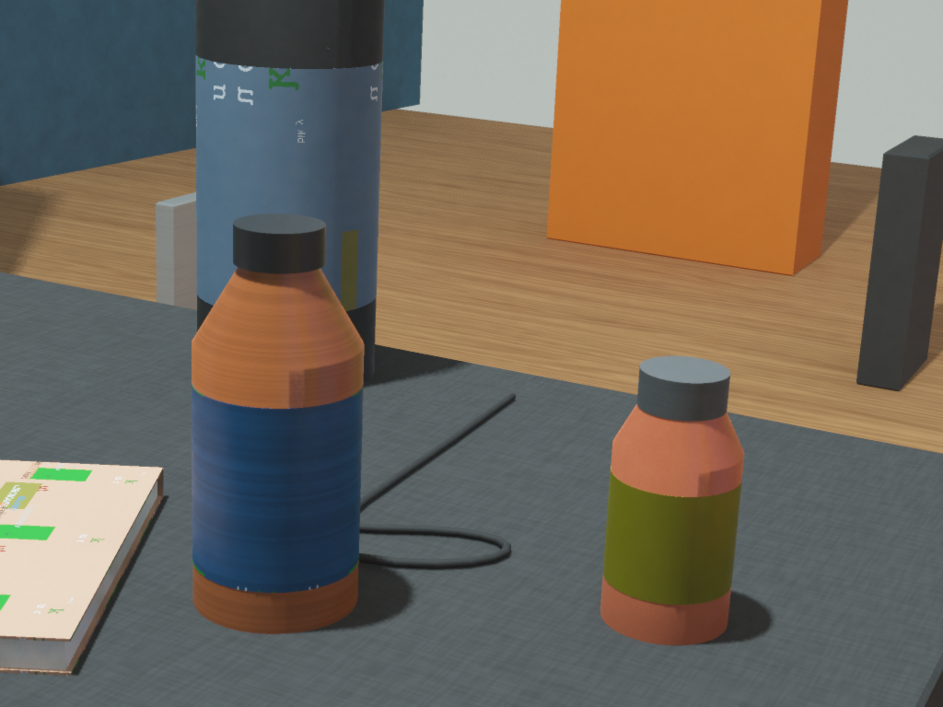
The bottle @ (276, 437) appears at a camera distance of 523 millimetres.
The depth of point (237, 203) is 754 millimetres.
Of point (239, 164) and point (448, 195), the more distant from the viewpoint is point (448, 195).
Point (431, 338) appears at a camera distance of 3056 millimetres.
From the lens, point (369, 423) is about 747 millimetres away.
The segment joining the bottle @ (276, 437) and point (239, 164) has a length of 256 millimetres.
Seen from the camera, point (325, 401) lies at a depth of 526 millimetres.
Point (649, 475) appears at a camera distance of 534 millimetres.
